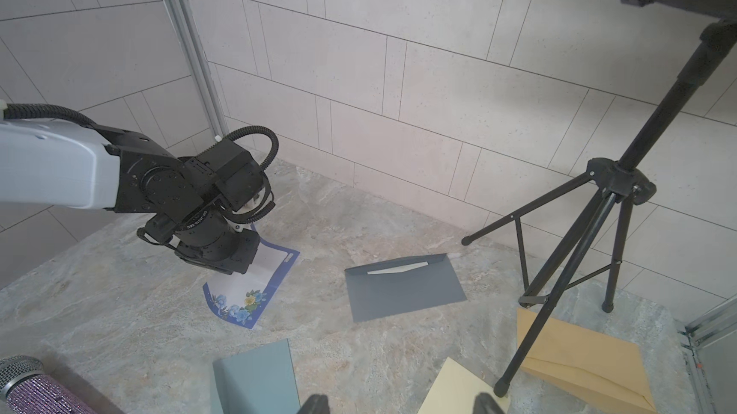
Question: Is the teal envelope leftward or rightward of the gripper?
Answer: The side of the gripper that the teal envelope is on is the left.

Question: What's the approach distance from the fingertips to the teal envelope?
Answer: Counting only the direction the gripper points, the teal envelope is ahead of the jaw tips by 212 millimeters.

